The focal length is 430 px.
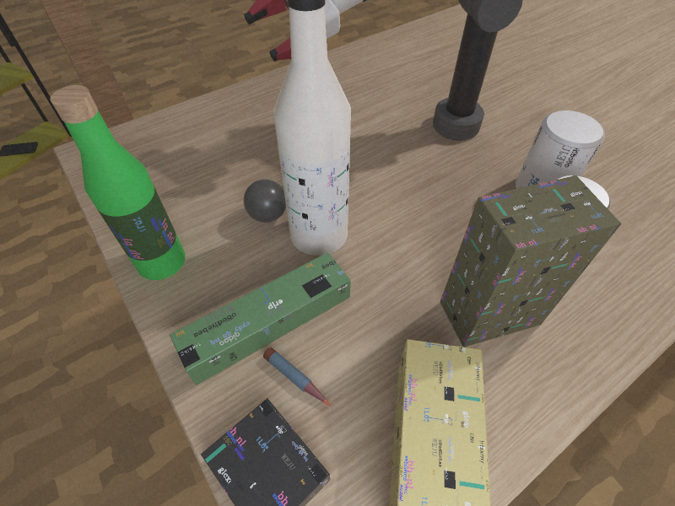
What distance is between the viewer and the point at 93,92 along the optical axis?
1512 millimetres

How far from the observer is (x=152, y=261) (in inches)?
19.36

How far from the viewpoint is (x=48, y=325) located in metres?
1.390

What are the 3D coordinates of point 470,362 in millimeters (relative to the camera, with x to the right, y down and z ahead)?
(119, 98, 381)

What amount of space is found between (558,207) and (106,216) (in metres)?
0.424

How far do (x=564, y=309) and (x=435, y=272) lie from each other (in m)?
0.151

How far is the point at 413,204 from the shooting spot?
0.597 meters

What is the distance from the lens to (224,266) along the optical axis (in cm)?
53.2

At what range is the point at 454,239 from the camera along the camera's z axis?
558 millimetres

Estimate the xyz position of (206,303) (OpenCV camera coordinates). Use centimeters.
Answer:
(-15.4, 5.9, 50.0)

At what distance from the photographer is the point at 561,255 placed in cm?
35.7

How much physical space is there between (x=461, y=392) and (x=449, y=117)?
44.9 cm

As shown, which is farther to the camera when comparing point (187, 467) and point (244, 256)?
point (187, 467)

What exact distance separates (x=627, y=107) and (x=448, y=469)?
2.354 feet

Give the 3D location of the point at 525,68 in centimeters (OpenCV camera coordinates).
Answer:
(35.8, -35.2, 81.4)

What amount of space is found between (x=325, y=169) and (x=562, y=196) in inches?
8.56

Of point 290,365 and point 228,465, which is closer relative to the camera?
point 228,465

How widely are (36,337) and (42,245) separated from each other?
40.0 cm

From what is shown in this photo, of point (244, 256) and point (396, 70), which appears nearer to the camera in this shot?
point (244, 256)

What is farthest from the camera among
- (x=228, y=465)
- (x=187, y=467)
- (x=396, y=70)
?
(x=187, y=467)

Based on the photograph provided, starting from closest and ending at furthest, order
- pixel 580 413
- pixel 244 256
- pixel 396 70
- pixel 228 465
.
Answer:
pixel 228 465 < pixel 580 413 < pixel 244 256 < pixel 396 70

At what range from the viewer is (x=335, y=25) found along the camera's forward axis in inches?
20.50

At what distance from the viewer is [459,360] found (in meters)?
0.382
